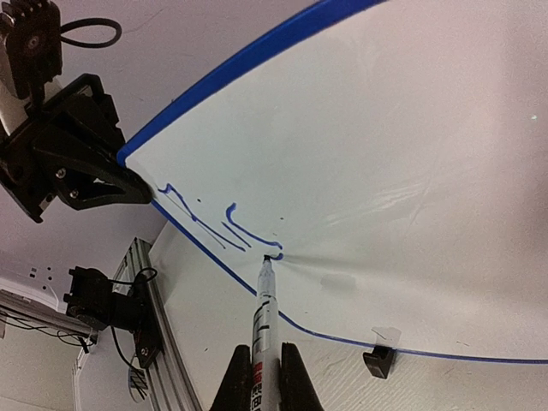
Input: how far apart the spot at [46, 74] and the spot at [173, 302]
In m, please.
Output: about 0.412 m
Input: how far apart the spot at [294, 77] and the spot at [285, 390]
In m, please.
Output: about 0.079 m
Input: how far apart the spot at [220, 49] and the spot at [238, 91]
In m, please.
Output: about 0.538 m
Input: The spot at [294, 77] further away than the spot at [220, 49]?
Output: no
